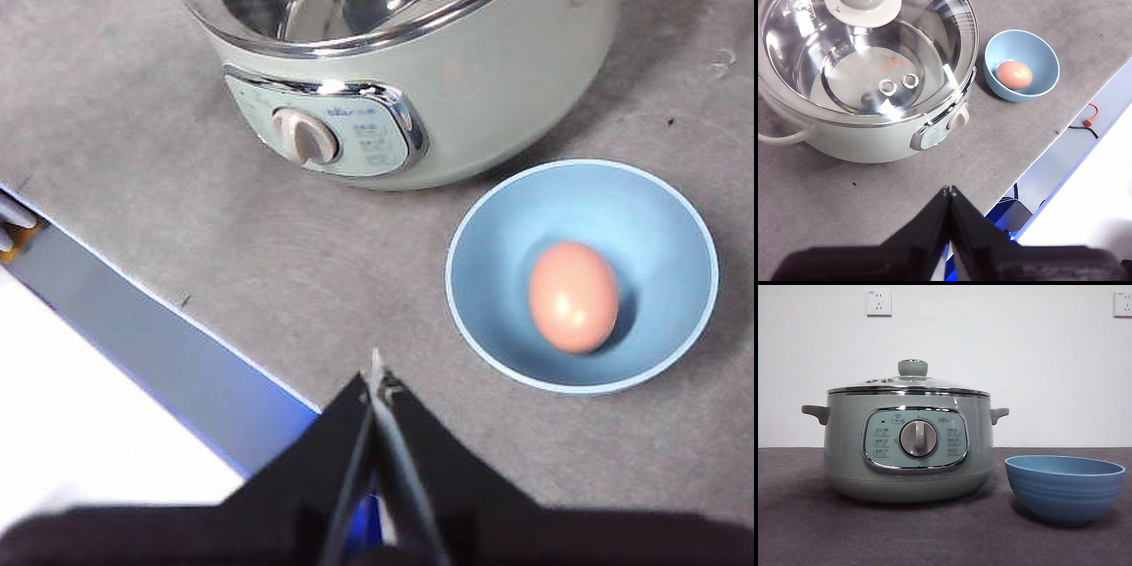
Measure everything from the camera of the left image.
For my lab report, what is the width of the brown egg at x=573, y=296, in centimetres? I'd estimate 4.3 centimetres.
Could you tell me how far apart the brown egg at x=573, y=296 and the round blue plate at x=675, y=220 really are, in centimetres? Approximately 5.9 centimetres.
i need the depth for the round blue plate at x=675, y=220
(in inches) 11.6 inches, roughly.
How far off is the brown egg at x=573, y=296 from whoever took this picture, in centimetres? The depth is 30.2 centimetres.
